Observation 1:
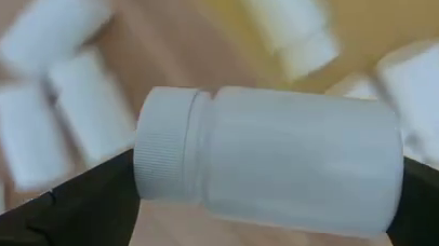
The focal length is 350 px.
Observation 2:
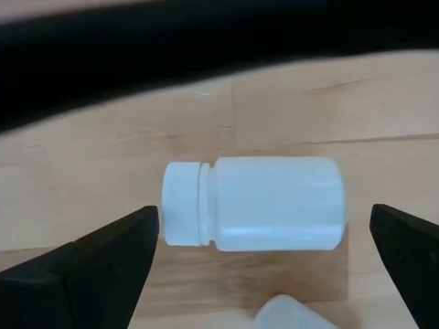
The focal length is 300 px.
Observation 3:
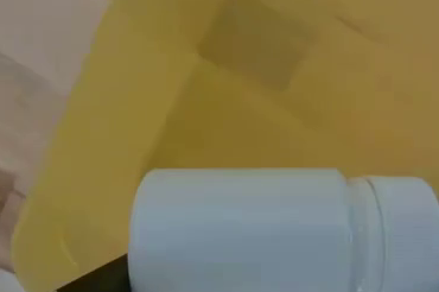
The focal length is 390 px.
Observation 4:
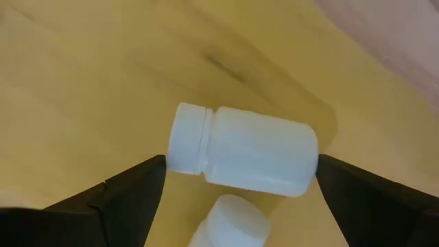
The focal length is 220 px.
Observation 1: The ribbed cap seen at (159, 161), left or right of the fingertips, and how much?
2.7cm left
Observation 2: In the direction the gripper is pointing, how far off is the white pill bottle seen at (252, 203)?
0.5cm
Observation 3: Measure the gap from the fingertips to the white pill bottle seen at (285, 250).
2.7cm
